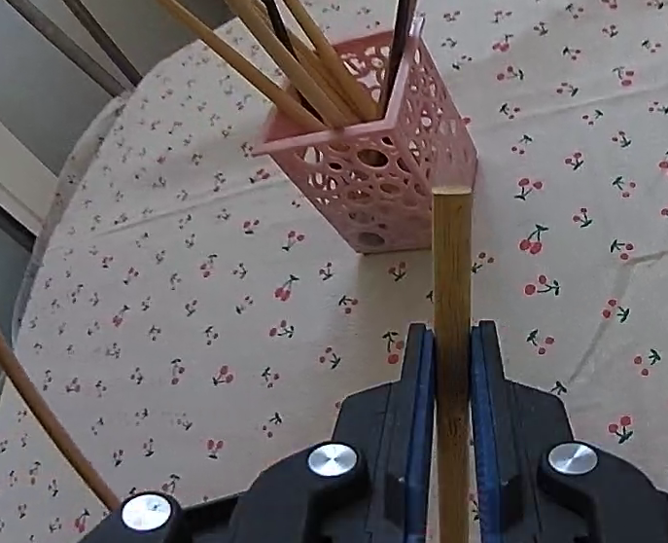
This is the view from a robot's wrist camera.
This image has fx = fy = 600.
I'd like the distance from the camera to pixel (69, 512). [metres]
0.366 m
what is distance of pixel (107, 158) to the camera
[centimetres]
58.5 cm
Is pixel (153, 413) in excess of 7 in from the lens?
yes
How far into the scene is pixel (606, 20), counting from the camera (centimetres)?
35.0 cm
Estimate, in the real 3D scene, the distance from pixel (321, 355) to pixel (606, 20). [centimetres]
28.7 cm
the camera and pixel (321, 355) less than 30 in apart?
yes
